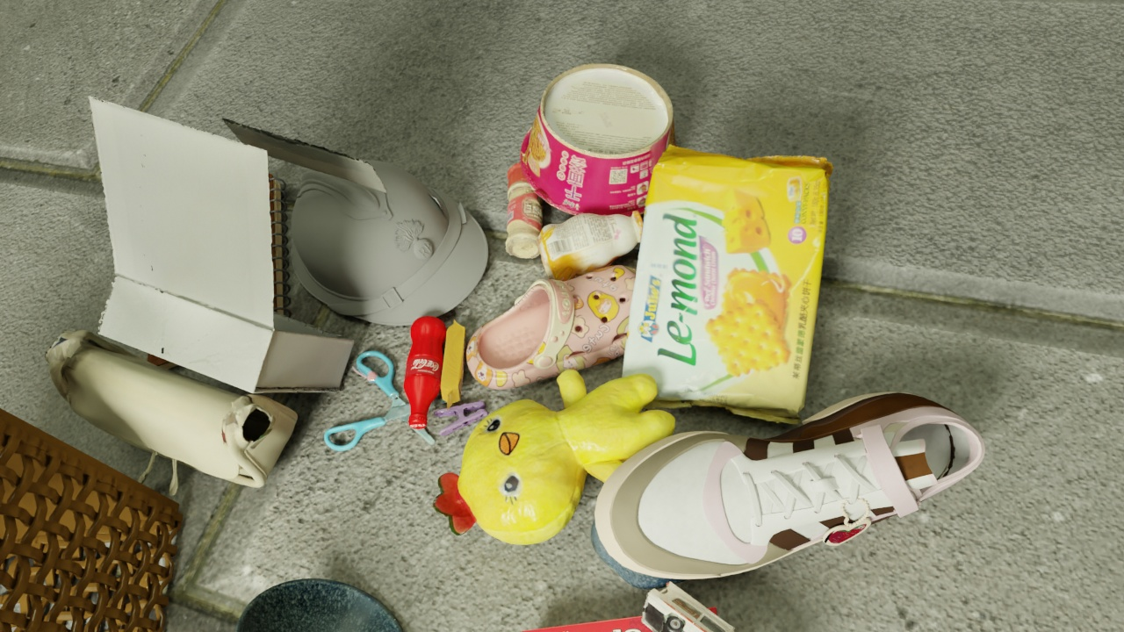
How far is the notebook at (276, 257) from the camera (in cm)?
93.1
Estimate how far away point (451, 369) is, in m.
0.782
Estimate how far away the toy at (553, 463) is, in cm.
68.0
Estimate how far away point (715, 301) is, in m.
0.685
